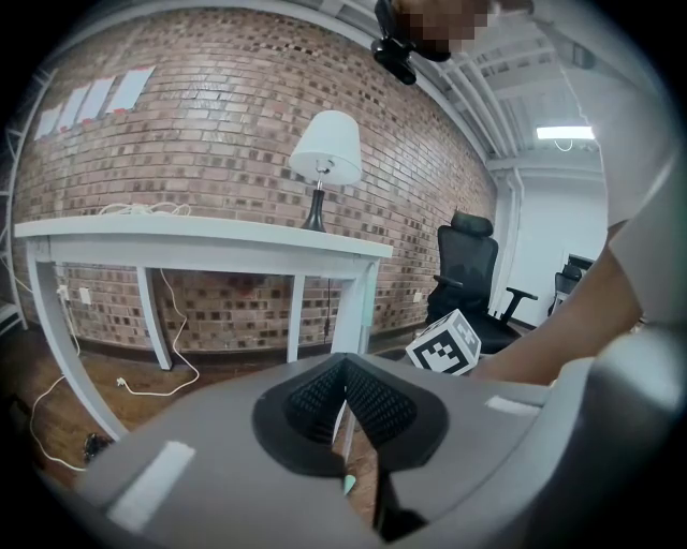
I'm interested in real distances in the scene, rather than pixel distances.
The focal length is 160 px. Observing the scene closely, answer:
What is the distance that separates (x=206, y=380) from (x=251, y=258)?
883 millimetres

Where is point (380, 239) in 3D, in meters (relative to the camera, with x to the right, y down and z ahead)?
(0.249, -0.228, 1.057)

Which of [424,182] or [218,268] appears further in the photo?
[424,182]

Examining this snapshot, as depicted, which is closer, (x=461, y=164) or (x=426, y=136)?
(x=426, y=136)

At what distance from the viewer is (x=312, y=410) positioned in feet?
0.219

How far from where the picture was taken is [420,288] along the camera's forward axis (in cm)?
141.9

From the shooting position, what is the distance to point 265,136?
1.939 feet

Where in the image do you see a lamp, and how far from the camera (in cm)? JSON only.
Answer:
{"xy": [326, 150], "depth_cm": 33.0}

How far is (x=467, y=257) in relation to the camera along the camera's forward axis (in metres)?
1.008

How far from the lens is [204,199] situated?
0.548m

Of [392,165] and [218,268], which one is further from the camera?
[392,165]

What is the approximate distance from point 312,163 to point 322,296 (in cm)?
70.4

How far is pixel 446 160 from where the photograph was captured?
1.231 metres

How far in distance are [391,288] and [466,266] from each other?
1.915ft

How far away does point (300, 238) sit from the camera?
216 millimetres

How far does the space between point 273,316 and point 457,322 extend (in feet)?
2.814

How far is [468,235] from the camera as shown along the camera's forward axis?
1.027 m

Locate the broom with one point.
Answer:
[369,302]

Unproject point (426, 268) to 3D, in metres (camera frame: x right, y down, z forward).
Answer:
(0.769, -0.046, 1.399)
